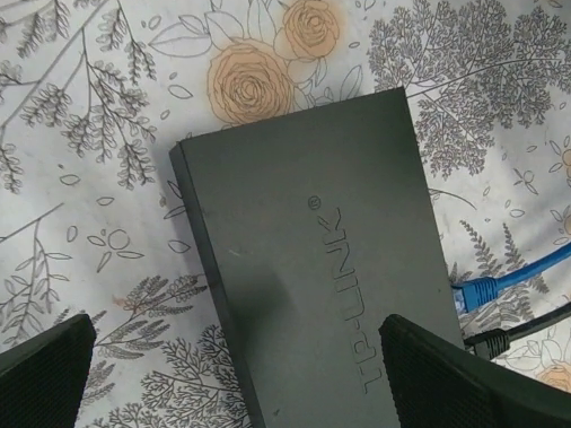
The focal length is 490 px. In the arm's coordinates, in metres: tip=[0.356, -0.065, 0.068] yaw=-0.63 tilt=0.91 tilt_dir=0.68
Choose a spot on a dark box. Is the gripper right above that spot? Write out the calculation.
Dark box: pixel (305, 191)
Going straight down, the gripper lands at: (197, 303)
Gap right in the picture: about 0.036 m
Gap up in the picture: about 0.045 m
Picture right, in the arm's axes = (cos(yaw), sin(yaw)) = (cos(-0.63), sin(-0.63)) = (0.808, -0.589)
Picture up, in the arm's axes = (-sin(yaw), cos(yaw)) = (0.589, 0.808)
Move = gap right * picture right + gap up * picture up = 0.036 * (0.808, -0.589) + 0.045 * (0.589, 0.808) = (0.056, 0.015) m
New position = tip + move = (0.356, -0.065) + (0.056, 0.015) = (0.412, -0.050) m
Distance to move = sqrt(0.056^2 + 0.015^2) = 0.058 m
Lined up (within 0.02 m)? 0.058 >= 0.02, so no
